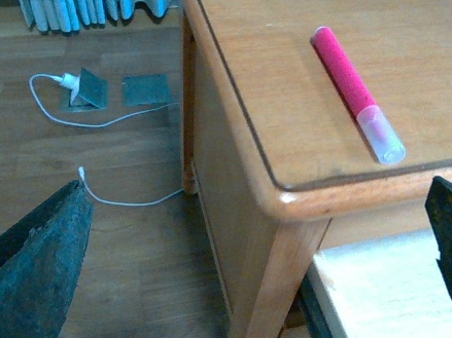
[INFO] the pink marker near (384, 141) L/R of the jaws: right
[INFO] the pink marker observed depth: 10 in
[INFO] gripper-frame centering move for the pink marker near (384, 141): 4 in right / 3 in down
